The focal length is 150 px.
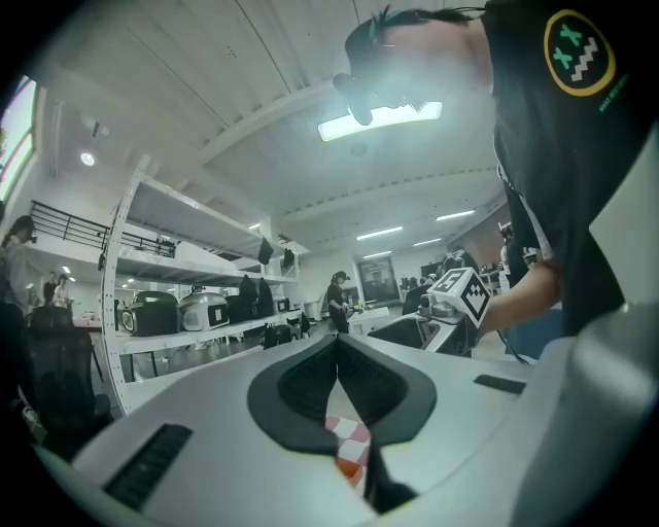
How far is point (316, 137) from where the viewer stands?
156.4 cm

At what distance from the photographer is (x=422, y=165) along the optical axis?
7.255ft

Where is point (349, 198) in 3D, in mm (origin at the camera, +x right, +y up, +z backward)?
(359, 1230, -2916)

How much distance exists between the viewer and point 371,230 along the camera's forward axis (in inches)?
180.47

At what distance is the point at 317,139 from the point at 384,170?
127.5 cm

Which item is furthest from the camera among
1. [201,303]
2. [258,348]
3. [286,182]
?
[286,182]

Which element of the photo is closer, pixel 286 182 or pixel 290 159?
pixel 290 159

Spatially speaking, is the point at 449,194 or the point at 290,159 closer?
the point at 290,159

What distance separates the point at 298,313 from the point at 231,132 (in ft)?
7.19

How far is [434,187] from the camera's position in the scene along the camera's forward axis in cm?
276.1

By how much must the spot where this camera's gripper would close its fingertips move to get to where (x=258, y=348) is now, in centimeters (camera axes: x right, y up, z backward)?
(-90.1, -103.6, -155.5)

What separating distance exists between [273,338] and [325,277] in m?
3.92

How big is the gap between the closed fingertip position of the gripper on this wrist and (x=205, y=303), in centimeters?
116.7

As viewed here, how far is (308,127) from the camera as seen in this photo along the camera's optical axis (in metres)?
1.40

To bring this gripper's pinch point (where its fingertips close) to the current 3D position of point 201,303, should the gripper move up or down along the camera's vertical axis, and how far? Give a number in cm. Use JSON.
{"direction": "down", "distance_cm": 23.4}

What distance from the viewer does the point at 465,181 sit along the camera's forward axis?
8.309ft

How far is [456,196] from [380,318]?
3.61 m

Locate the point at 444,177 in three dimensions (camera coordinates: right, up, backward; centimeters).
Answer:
(224.2, 165.2, -246.5)

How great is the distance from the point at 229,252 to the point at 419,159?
3171 millimetres

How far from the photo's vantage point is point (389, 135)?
5.340 ft

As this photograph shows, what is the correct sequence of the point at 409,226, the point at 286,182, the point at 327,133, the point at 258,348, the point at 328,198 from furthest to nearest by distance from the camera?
the point at 409,226, the point at 328,198, the point at 286,182, the point at 258,348, the point at 327,133

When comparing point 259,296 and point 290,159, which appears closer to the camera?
point 259,296

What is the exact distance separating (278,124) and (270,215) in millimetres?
1590

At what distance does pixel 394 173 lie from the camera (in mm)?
2400

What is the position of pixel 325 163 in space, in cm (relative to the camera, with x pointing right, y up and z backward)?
(-7.8, 139.8, -200.9)

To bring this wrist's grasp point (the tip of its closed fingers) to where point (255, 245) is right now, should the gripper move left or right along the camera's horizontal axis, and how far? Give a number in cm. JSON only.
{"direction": "left", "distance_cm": 89.5}

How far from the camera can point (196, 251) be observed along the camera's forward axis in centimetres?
423.7
